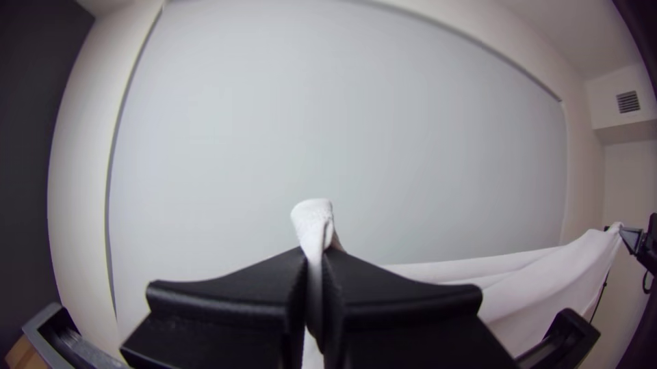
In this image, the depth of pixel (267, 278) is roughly 6.1 cm.
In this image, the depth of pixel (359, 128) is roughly 52.2 cm.
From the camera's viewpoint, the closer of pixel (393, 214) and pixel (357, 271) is pixel (357, 271).
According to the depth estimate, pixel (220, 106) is 50.0 cm from the camera.
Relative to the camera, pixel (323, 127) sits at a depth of 51.4 cm.
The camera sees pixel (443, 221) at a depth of 53.5 cm.
